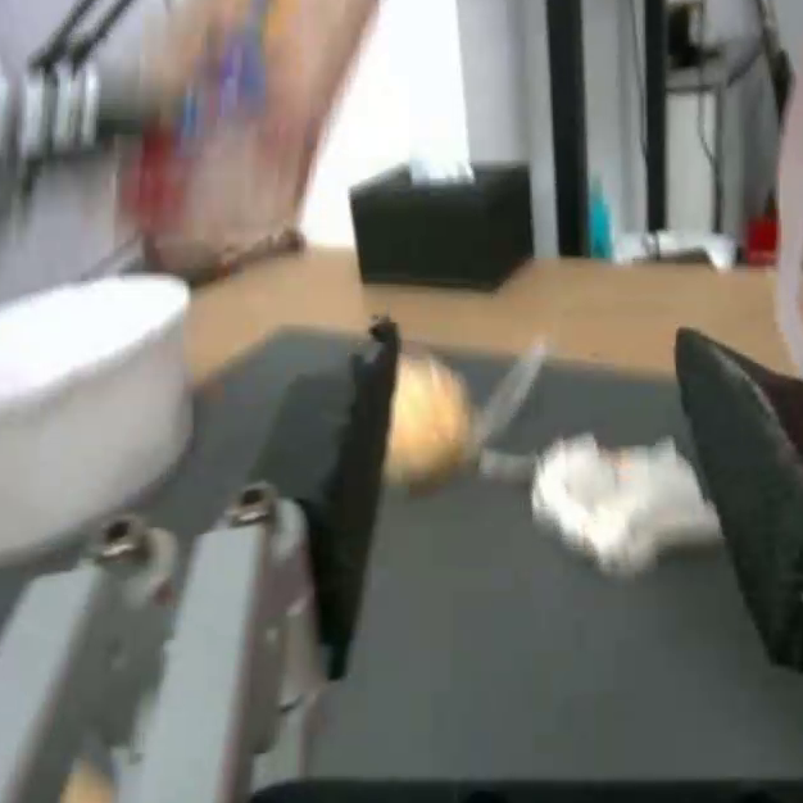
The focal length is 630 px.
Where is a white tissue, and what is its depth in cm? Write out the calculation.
Position in the image: (621, 506)
Edges: (550, 526), (690, 469)
Span in the image = sqrt((690 - 550)**2 + (526 - 469)**2) = 151 px
Actual span ~ 8.7 cm
Depth = focal length * actual span / span in the image = 630 * 8.7 / 151 = 36.3 cm
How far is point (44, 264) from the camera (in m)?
1.184
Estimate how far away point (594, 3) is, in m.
1.206
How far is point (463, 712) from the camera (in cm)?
29.8
